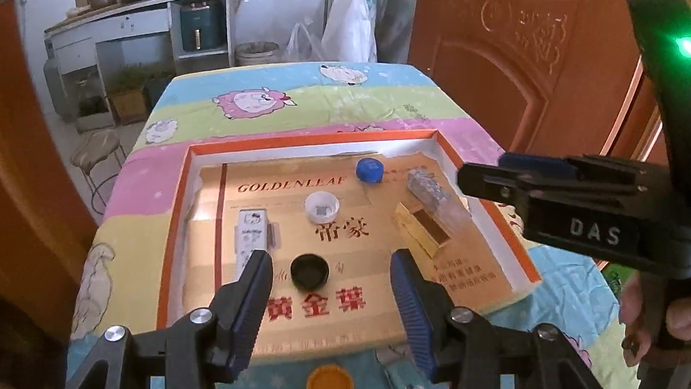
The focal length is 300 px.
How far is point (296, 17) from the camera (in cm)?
184.0
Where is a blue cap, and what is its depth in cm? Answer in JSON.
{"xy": [370, 168], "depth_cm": 32.2}
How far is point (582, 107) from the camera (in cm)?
44.4
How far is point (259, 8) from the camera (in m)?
1.73
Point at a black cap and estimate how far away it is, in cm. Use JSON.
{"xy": [307, 269], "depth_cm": 22.9}
